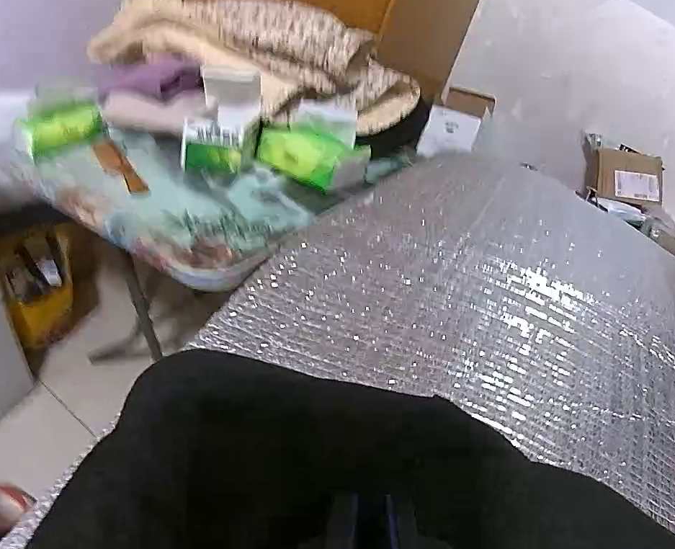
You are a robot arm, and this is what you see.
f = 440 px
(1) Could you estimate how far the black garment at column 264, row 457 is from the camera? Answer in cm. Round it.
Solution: 12
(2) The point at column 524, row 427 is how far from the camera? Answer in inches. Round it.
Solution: 6
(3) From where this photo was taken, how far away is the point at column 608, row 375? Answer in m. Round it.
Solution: 0.20
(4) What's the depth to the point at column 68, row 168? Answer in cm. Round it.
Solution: 54
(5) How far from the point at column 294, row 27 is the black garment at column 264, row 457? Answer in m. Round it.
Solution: 0.65
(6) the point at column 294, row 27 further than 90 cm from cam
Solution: No.
